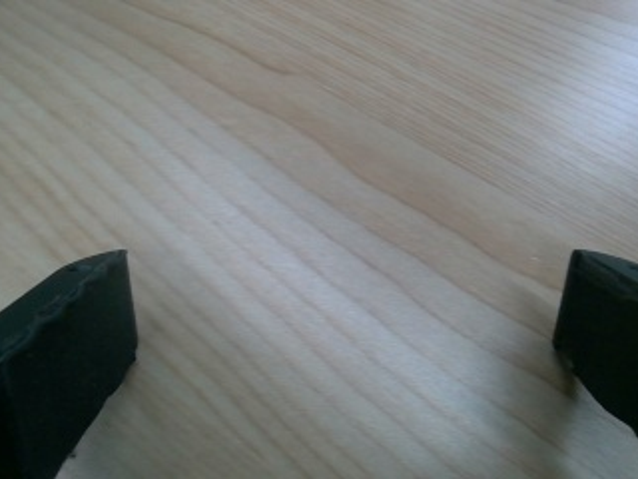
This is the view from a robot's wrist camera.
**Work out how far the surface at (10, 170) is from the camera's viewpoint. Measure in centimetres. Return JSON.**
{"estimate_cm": 11.9}

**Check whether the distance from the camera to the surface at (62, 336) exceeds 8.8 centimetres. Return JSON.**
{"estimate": false}

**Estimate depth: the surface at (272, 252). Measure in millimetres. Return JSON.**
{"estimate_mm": 108}

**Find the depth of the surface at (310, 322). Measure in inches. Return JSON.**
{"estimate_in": 4.0}

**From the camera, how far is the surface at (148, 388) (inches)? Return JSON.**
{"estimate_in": 3.7}

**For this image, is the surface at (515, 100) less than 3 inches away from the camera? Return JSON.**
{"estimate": false}

